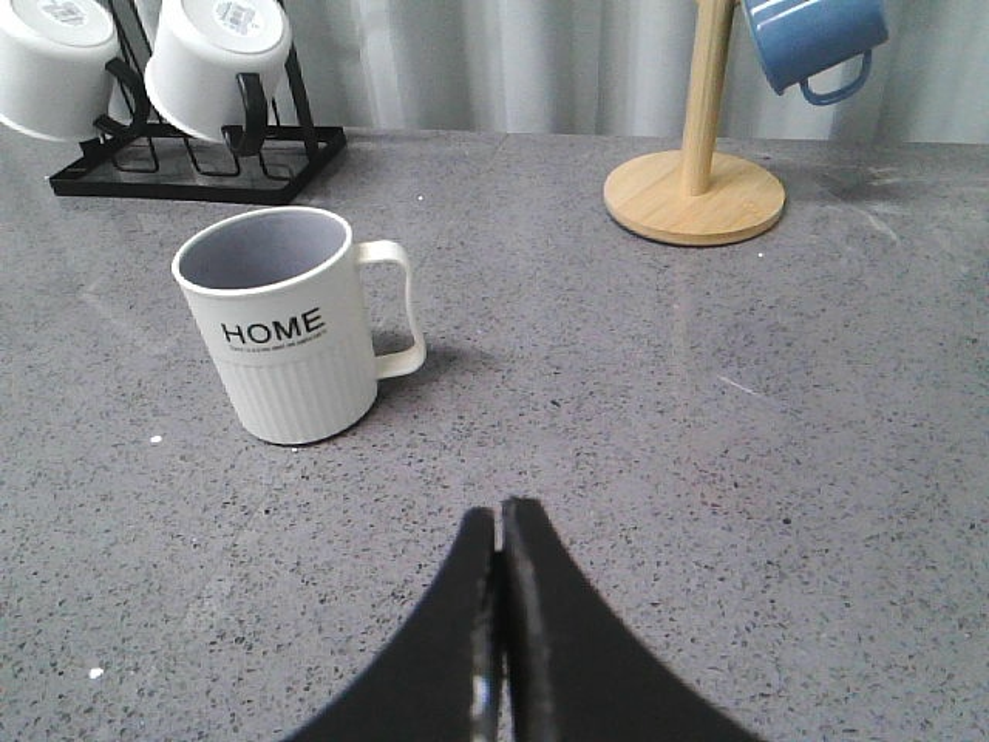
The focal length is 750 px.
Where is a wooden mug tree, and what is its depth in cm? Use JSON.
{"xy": [702, 197], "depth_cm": 53.7}
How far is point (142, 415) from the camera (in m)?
0.42
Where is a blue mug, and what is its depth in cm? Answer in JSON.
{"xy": [805, 37], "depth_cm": 43.2}
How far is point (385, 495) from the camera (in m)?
0.35
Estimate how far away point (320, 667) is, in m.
0.29
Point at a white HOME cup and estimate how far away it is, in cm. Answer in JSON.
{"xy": [269, 289], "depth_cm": 32.3}
